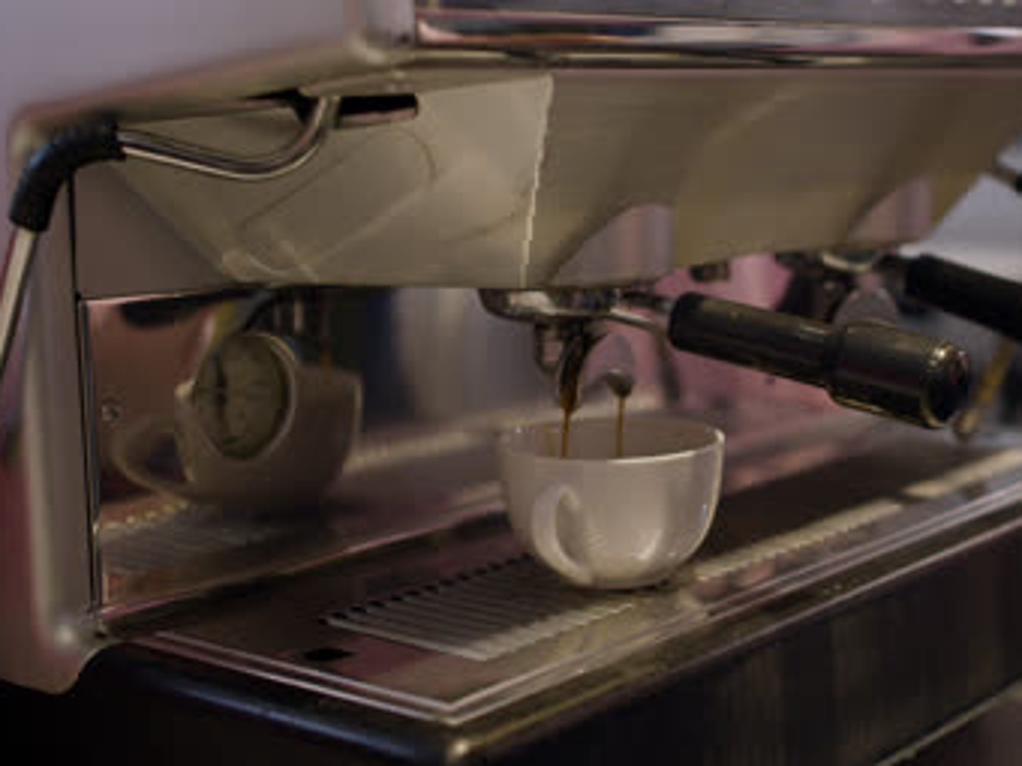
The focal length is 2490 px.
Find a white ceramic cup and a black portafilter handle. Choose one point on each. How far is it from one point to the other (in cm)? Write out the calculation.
White ceramic cup: at (611, 497), depth ~ 106.4 cm
Black portafilter handle: at (831, 355), depth ~ 102.3 cm
Gap across the image ~ 10.9 cm
Depth gap = 106.4 - 102.3 = 4.1 cm
Distance = sqrt(gap across the image**2 + depth gap**2) = sqrt(10.9**2 + 4.1**2) = 11.6 cm
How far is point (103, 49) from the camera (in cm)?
99.1
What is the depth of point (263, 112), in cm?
100.2
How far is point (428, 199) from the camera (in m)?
1.01
